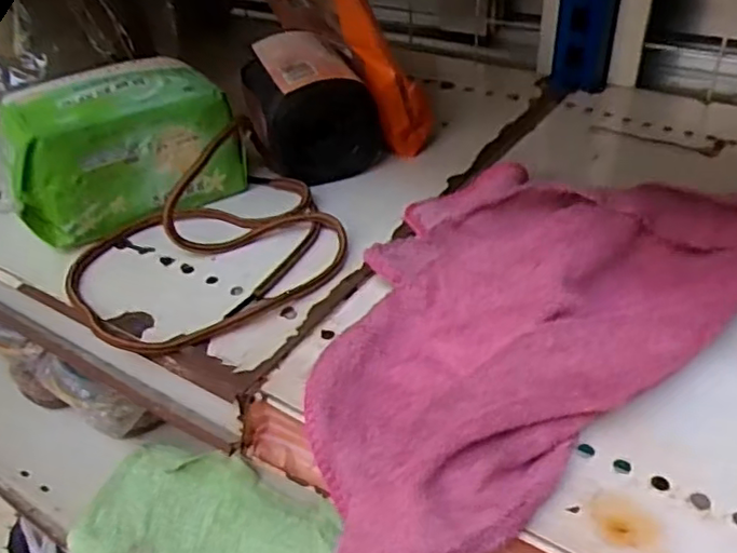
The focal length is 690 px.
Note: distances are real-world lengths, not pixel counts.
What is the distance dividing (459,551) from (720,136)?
328 millimetres

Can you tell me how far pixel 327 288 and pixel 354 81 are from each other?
0.127 meters

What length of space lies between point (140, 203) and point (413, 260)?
0.159 metres

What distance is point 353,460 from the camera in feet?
0.787

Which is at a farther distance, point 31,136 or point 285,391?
point 31,136

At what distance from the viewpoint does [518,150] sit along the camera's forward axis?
1.351 feet

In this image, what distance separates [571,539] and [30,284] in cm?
28.5

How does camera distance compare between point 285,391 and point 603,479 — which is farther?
point 285,391

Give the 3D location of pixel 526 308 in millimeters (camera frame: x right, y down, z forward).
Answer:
(61, 12, 269)

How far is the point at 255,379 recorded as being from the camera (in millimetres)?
275

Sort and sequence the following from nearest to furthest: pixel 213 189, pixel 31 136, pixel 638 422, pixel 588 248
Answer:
pixel 638 422
pixel 588 248
pixel 31 136
pixel 213 189

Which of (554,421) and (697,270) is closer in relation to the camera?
(554,421)

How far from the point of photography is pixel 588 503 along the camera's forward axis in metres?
0.223

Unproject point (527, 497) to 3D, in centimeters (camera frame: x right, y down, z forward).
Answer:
(4.9, 6.8, 21.3)

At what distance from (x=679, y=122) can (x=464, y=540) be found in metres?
0.332

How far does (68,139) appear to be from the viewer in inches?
12.97

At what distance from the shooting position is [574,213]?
0.307 metres

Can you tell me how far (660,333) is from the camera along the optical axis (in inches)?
10.14

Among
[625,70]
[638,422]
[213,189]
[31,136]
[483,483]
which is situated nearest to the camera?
[483,483]

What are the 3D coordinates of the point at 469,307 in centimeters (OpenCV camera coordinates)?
(4.1, 1.3, 28.1)

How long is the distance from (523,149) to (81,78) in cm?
25.7

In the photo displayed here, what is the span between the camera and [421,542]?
0.211 metres

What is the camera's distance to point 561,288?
27.1 cm
